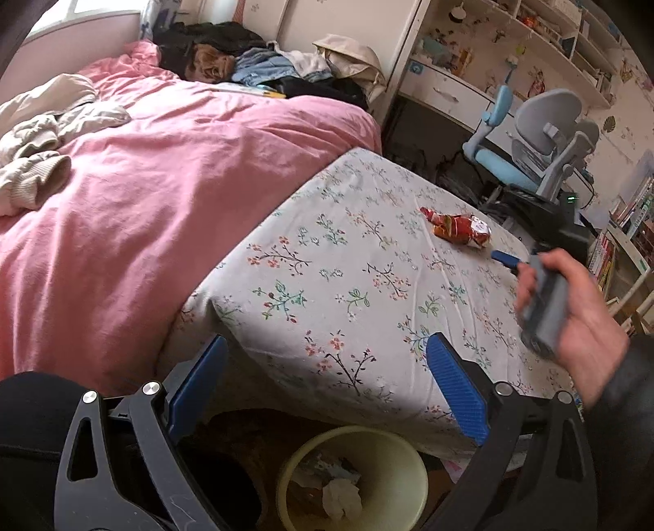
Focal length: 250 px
please estimate depth for pixel (231, 176)
Options: 1.712 m | 0.489 m | 0.915 m | 0.261 m
0.261 m
Please report the distance between the lens and the pale yellow bin at (401, 454).
Options: 0.169 m | 0.526 m | 0.929 m | 0.298 m
0.298 m
How far back from the lens is the pink duvet at (143, 196)?
Options: 0.201 m | 0.101 m
0.201 m
